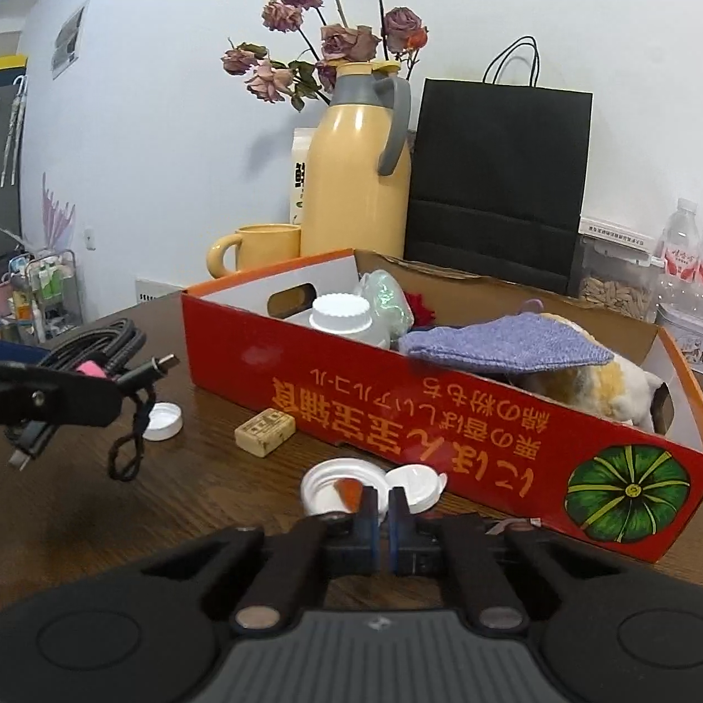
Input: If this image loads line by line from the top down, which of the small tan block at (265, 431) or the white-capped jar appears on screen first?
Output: the white-capped jar
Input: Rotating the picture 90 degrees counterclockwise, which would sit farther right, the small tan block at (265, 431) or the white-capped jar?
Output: the small tan block
